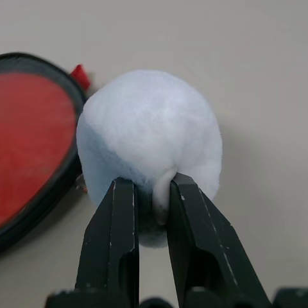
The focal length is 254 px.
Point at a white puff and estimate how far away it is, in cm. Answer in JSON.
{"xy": [149, 142], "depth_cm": 8.4}
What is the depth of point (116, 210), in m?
0.071
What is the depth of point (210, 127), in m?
0.102
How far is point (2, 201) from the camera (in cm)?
17.3
